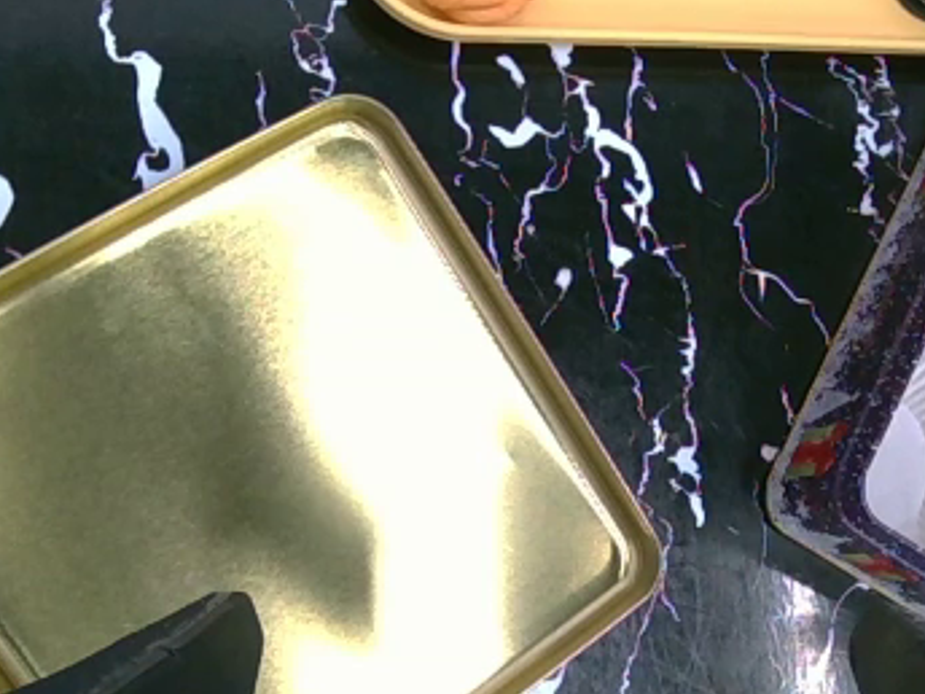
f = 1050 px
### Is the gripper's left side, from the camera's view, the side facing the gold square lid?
yes

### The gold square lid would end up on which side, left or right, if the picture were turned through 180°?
right

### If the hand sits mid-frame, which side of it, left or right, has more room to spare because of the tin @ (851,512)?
left

